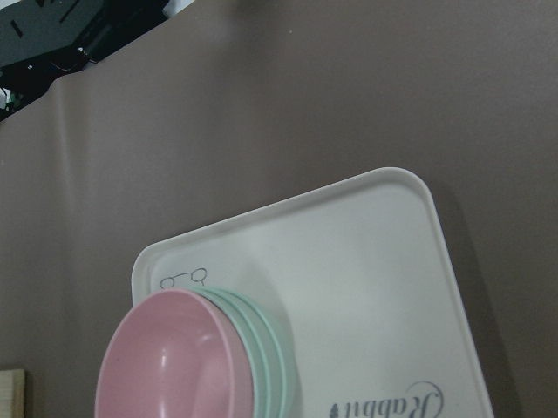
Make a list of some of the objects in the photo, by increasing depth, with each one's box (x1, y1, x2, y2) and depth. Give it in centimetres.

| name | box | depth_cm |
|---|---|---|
| mint green bowl | [190, 287, 271, 418] | 26.1 |
| mint green bowl | [214, 289, 296, 418] | 28.9 |
| white tray | [132, 168, 493, 418] | 32.0 |
| pink bowl | [95, 289, 254, 418] | 33.3 |
| light wooden block | [0, 369, 24, 418] | 48.6 |

